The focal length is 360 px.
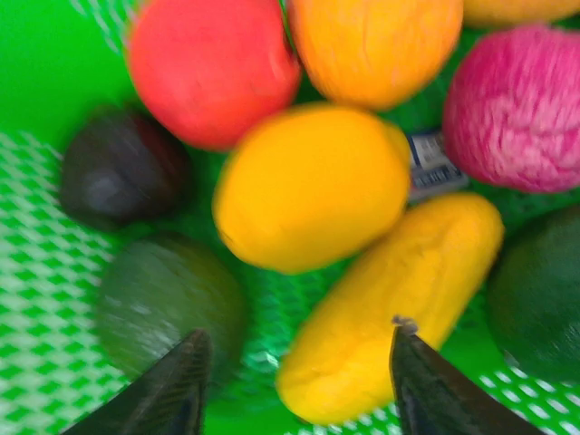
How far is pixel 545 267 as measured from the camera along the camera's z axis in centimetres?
12.6

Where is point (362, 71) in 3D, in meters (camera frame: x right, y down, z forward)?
(0.026, -0.056, 0.136)

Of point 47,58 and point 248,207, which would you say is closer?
point 248,207

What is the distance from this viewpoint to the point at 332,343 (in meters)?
0.14

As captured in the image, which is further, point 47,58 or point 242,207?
point 47,58

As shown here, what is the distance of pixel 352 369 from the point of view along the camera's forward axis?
0.14m

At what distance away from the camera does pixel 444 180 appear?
188 millimetres

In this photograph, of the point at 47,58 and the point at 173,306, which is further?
the point at 47,58

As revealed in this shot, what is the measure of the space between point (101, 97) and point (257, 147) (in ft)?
0.35

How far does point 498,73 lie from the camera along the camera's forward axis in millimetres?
134

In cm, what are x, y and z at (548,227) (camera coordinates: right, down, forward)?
(9.9, 0.3, 13.6)

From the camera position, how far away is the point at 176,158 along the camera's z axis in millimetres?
161

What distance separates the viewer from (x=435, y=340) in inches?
5.54

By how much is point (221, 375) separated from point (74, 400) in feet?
0.18

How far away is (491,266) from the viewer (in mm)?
149

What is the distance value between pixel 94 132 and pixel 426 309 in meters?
0.15

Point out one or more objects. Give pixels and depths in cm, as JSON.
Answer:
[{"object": "long yellow fruit", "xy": [399, 312], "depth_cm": 13.8}]

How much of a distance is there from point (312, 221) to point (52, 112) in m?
0.14
